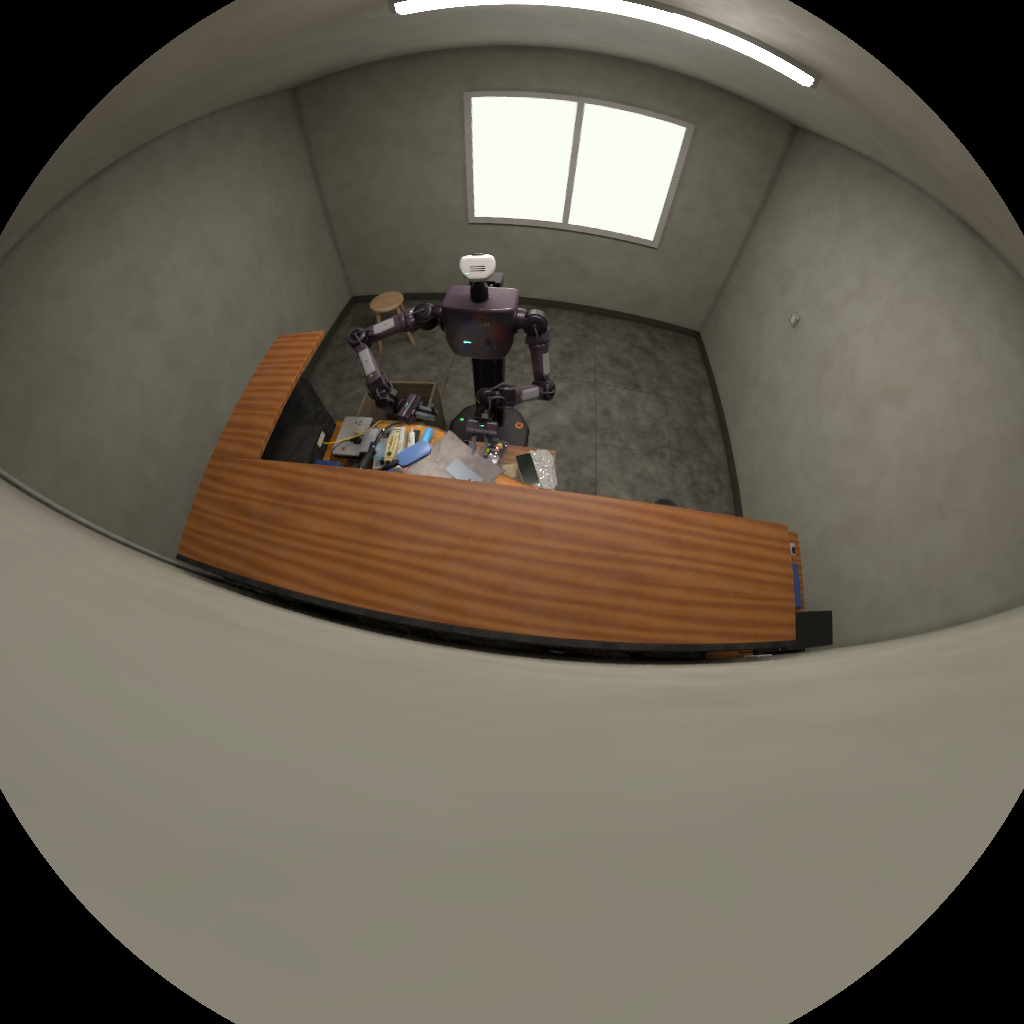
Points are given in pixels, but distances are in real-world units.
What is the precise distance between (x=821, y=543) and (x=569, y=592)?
1.686m

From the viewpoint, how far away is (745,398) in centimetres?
220.9

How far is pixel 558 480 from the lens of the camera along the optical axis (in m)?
2.344

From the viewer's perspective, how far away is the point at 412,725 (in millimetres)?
73

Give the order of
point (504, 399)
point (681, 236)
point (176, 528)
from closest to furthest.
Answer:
point (504, 399) → point (176, 528) → point (681, 236)

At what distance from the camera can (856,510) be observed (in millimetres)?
1127

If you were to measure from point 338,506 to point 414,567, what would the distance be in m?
0.247

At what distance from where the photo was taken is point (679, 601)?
703 millimetres

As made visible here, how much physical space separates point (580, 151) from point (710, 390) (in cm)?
233.6

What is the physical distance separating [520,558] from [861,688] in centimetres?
65.7

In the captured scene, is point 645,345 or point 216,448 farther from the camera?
point 645,345

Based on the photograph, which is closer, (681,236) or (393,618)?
(393,618)

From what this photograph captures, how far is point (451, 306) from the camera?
1.159 meters

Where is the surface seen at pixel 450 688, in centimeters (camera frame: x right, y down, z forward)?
(-2.8, 8.0, 14.3)

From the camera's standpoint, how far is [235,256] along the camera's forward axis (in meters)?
1.353

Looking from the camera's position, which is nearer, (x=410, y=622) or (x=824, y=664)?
(x=824, y=664)

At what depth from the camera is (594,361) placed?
2781mm

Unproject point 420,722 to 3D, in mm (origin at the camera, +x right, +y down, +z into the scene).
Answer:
(-23, 54, 77)

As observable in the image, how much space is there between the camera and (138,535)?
44.76 inches

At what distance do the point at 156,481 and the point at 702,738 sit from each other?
2394 millimetres

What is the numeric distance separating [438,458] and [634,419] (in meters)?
1.728

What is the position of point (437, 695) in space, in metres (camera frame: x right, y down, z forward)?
(-0.029, 0.070, 0.120)

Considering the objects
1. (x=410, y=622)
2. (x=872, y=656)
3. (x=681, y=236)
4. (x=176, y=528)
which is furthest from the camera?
(x=681, y=236)
